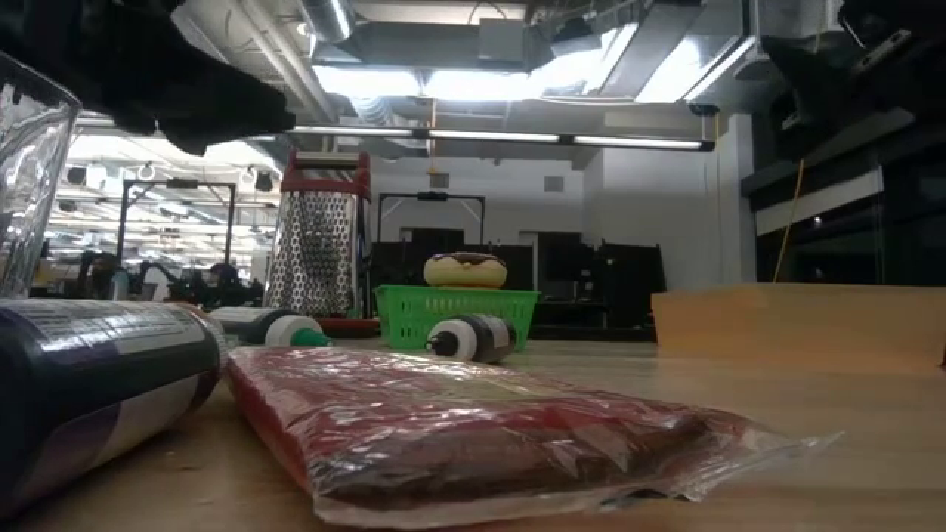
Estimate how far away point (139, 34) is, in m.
0.255
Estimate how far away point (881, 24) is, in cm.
36.9
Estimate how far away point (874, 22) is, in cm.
37.3
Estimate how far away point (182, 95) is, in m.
0.275
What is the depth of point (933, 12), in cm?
29.0
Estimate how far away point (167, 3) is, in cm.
32.2
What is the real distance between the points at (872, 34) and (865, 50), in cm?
1.4
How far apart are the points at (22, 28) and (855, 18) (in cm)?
54.0
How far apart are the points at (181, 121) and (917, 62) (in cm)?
51.4
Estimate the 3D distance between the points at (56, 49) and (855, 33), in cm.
52.8
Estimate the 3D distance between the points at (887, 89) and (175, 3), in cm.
50.4
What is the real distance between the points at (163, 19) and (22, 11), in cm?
6.5
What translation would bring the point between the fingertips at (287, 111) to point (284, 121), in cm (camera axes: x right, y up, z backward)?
-0.8, -0.2, -1.7
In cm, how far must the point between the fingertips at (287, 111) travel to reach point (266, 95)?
2.5
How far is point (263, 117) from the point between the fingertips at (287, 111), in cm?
2.6
